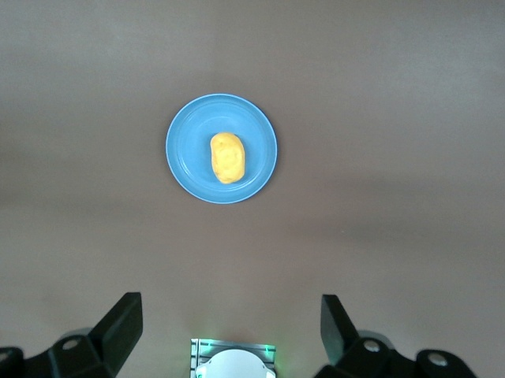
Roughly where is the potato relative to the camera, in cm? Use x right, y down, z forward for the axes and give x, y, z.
(-4.3, -6.2, 52.3)
